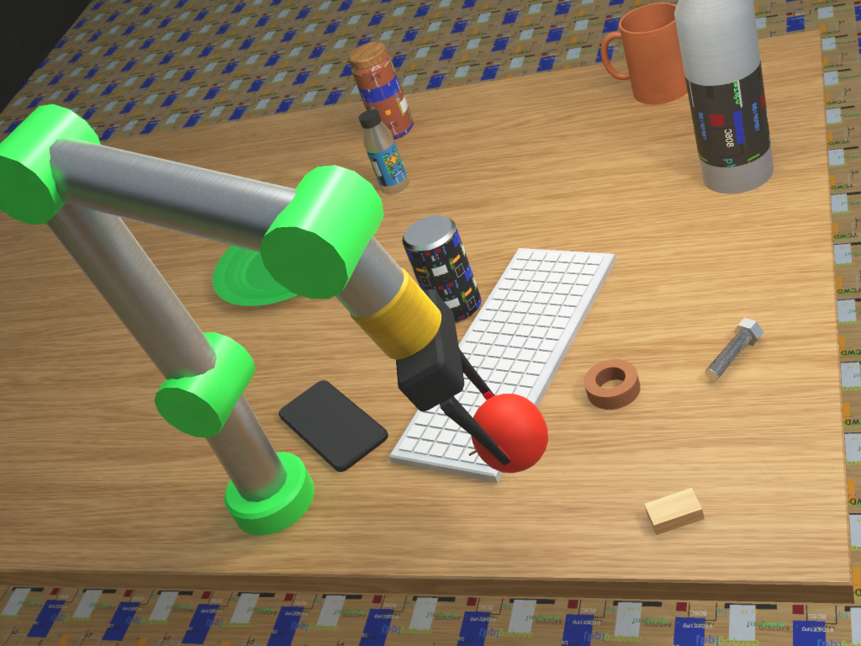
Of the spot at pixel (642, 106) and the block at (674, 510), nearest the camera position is the block at (674, 510).
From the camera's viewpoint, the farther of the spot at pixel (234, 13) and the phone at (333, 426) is the spot at pixel (234, 13).
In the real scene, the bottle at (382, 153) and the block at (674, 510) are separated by 0.8 m, point to point.
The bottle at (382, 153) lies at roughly 1.6 m from the camera.
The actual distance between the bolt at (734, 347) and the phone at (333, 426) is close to 0.4 m.
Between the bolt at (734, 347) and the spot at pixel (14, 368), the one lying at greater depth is the spot at pixel (14, 368).
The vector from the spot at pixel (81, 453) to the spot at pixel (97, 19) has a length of 3.7 m.
